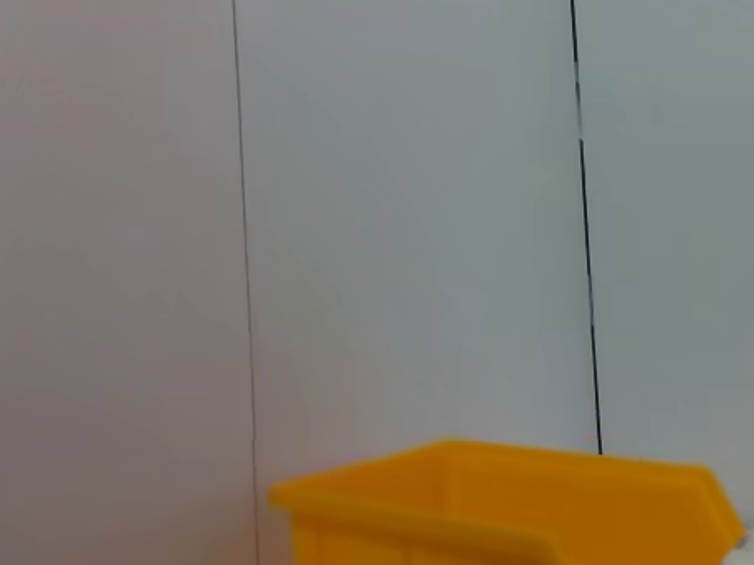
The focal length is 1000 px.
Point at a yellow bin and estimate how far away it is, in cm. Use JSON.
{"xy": [579, 527], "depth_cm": 54.8}
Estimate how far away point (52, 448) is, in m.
0.475
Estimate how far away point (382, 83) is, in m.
0.696
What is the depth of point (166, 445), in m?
0.527
